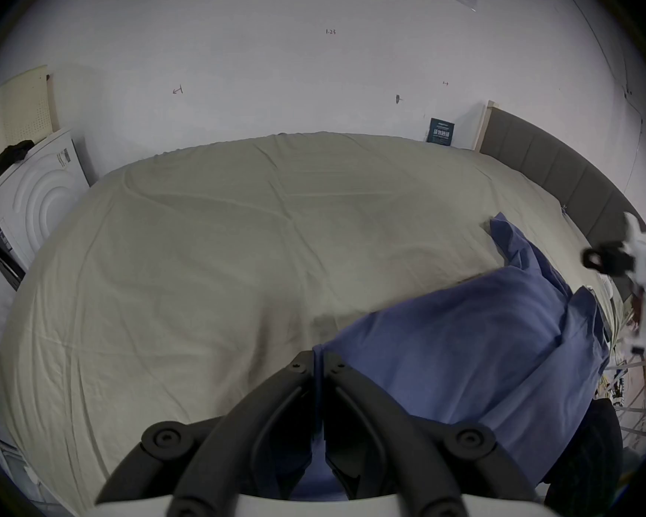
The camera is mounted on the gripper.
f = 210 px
The camera's distance to the spot at pixel [484, 237] comes out to 13.1 in.
The camera's distance to the spot at pixel [306, 93] comes out to 28.4 in.
The camera's distance to the spot at pixel [257, 133] comes out to 31.4 in.
The camera's distance to the spot at pixel [261, 151] comes out to 22.6 in.
The camera's distance to the spot at pixel [364, 241] comes out to 11.7 in.
The camera's distance to the spot at pixel [378, 241] comes out to 11.7 in.
The spot at pixel [366, 160] is at a depth of 21.4 in.
